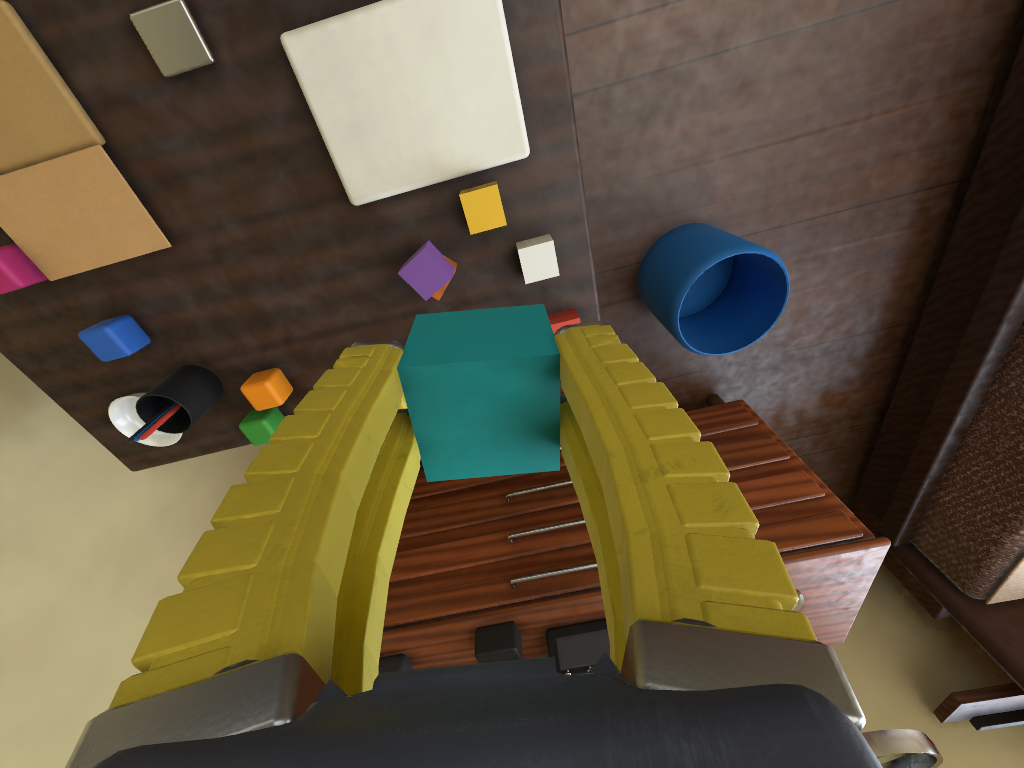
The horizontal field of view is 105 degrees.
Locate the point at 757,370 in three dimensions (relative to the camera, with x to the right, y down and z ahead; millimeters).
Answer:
(1029, -57, 1641)

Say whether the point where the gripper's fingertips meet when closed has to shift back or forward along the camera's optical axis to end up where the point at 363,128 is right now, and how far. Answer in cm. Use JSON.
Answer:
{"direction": "forward", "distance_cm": 35.4}

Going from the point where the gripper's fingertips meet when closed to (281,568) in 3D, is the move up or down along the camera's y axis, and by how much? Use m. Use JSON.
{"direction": "down", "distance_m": 0.029}

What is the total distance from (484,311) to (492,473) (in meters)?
0.065

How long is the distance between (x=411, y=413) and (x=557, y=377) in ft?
0.171

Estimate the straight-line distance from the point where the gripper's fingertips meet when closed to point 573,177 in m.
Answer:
0.522

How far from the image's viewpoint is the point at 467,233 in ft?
1.954

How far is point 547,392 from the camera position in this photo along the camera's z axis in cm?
13.5

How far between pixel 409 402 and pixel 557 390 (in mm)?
51

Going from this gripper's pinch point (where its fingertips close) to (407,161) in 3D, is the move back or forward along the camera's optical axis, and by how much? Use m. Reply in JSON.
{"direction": "forward", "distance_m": 0.376}

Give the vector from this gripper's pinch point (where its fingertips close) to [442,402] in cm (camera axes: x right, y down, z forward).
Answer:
(-1.4, 0.4, -1.2)

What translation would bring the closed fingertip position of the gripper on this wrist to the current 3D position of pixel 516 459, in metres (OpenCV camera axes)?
(0.012, 0.027, 0.005)

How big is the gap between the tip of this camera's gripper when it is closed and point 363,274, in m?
0.553

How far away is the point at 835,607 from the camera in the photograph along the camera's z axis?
3.895 feet

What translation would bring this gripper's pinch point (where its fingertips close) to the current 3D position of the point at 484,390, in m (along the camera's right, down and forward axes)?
(0.001, 0.000, -0.013)

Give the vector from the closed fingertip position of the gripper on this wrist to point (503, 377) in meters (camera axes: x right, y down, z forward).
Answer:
(0.007, -0.005, -0.016)

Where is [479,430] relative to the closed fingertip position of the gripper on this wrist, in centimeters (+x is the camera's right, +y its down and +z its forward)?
(-0.2, 1.4, -0.4)

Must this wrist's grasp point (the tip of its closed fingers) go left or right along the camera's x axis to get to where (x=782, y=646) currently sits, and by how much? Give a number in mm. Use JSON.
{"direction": "right", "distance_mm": 45}

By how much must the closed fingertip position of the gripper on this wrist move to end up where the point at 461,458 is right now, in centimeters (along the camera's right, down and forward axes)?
(-0.9, 2.6, 0.3)

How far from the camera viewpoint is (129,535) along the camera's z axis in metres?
1.008
